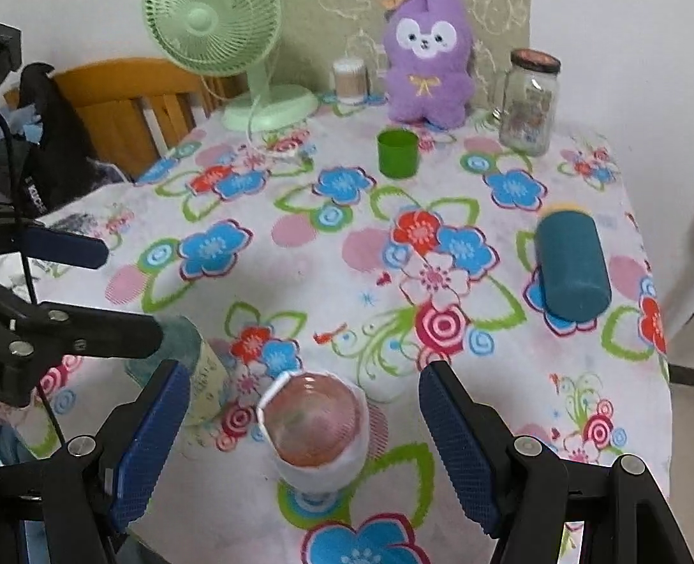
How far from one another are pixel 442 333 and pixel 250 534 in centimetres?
22.0

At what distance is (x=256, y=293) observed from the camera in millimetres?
372

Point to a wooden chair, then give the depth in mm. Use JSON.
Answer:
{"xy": [127, 104], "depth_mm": 794}

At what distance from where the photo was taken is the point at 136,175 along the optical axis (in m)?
0.988

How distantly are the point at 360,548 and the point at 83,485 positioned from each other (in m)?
0.220

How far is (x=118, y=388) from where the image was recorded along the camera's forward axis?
11.90 inches

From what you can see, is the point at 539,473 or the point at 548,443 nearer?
the point at 539,473

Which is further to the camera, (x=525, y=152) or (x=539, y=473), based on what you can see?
(x=525, y=152)

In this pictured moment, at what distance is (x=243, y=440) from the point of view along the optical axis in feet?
0.901

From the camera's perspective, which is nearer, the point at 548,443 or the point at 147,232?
the point at 548,443

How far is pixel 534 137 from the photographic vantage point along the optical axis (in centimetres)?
47.6

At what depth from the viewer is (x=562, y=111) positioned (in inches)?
22.23

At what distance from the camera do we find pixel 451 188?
1.516ft

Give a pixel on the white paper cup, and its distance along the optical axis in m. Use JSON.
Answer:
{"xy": [315, 427], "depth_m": 0.212}

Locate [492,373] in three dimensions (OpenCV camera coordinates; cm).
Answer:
(11.9, 7.4, 29.9)

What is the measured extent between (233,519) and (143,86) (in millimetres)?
892

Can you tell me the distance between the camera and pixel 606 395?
271 mm

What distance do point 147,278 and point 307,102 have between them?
41.6cm

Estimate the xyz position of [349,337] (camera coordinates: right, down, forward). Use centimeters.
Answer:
(0.3, 4.7, 33.3)
